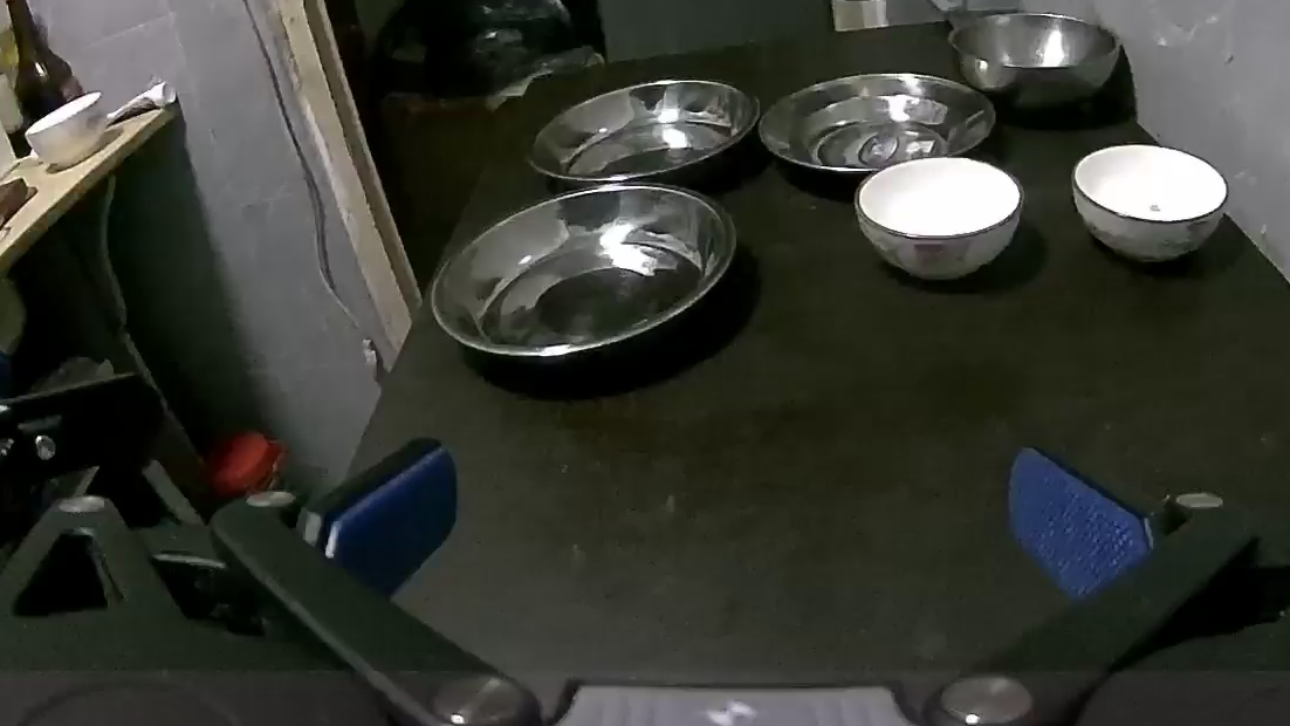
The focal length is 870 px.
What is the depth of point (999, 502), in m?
0.315
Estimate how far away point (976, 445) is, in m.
0.342
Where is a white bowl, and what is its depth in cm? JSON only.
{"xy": [1161, 199], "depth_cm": 43.8}
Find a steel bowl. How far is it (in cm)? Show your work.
Position in the image: (595, 267)
Edges: (440, 325), (727, 218)
Apparent span = √((727 − 440)² + (325 − 218)²) = 306 px
Real span ≈ 16.6 cm
Distance = focal length × real span ÷ apparent span = 870 × 16.6 ÷ 306 = 47.2 cm
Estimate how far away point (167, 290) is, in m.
1.187
